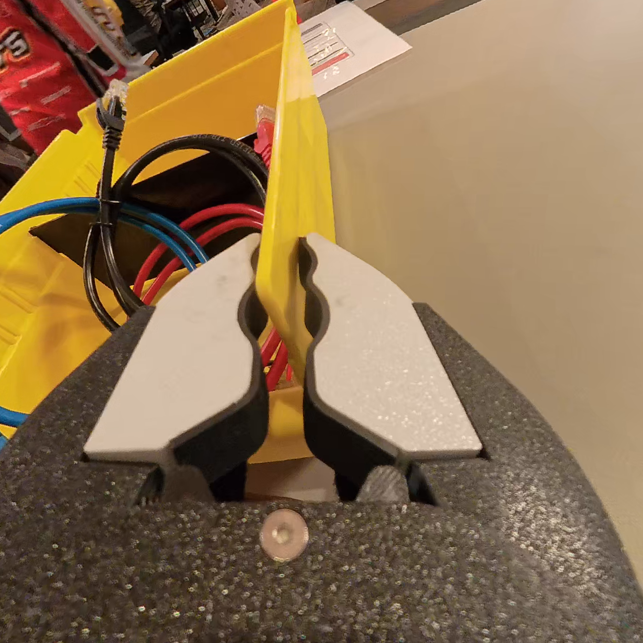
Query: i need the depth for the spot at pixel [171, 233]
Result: approx. 21.3 centimeters
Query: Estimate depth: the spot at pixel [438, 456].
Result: approx. 6.8 centimeters
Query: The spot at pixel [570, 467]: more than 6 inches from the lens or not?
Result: no
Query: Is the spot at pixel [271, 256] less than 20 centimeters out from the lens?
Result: yes
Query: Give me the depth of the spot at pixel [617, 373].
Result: approx. 15.3 centimeters
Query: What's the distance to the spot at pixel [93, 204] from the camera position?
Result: approx. 20.0 centimeters
